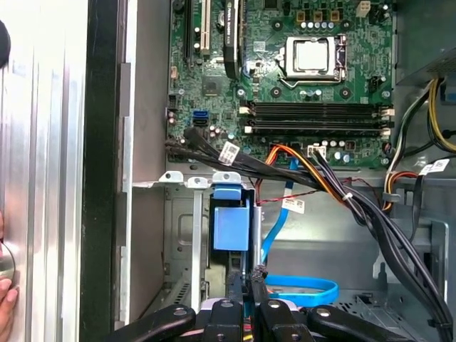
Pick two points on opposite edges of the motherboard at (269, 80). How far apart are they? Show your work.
Actual span ≈ 24.2 cm
Opposite edges: (170, 78), (392, 84)
Span in the image = √((392 - 170)² + (84 - 78)²) = 222 px
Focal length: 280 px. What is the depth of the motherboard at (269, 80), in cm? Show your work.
Depth = focal length × actual span / span in the image = 280 × 24.2 / 222 = 30.5 cm
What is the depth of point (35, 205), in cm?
34.7
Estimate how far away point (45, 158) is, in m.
0.346
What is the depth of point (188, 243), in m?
0.327
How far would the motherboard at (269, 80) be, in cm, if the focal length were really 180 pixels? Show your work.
Depth = focal length × actual span / span in the image = 180 × 24.2 / 222 = 19.6 cm
